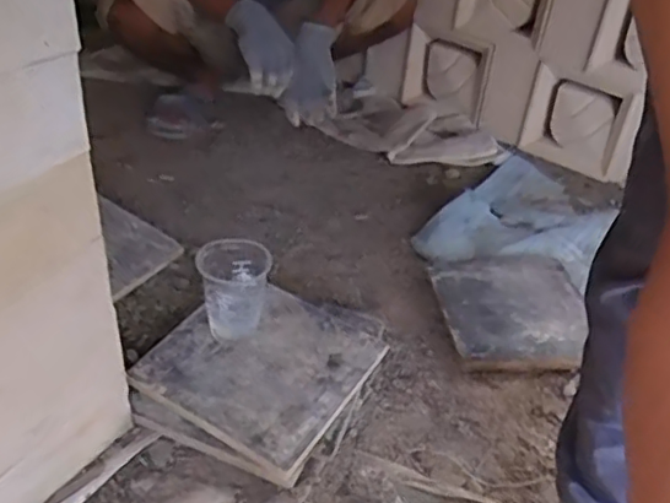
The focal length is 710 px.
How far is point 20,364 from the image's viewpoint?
2.215 ft

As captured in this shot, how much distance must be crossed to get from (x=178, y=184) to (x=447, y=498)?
806 millimetres

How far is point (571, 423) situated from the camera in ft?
2.26

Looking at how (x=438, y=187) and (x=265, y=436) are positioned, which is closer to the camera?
(x=265, y=436)

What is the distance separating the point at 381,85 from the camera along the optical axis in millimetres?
1675

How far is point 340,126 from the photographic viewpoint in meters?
1.60

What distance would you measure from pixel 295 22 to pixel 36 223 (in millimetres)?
867

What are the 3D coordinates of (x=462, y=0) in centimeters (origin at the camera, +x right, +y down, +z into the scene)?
(26.5, -52.4, 148.7)

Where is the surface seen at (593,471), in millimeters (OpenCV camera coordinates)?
(238, 203, 651)

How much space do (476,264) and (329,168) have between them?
0.39 metres

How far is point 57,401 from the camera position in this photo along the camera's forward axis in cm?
73.8

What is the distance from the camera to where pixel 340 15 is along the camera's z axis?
1.41m

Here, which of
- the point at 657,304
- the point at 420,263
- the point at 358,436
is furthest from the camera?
the point at 420,263

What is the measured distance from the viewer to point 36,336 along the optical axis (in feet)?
2.24

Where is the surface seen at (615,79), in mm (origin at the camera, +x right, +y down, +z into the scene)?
(541, -333, 1370)

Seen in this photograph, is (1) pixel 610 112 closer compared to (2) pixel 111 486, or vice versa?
(2) pixel 111 486

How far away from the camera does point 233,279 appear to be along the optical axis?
36.41 inches

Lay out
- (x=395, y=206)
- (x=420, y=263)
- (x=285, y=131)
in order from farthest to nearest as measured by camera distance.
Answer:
1. (x=285, y=131)
2. (x=395, y=206)
3. (x=420, y=263)

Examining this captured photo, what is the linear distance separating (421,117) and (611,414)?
1.05m

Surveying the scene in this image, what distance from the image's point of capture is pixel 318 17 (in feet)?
4.51

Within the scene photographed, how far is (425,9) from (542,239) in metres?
0.59

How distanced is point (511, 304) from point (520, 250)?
0.18 m

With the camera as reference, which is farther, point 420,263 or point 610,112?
point 610,112
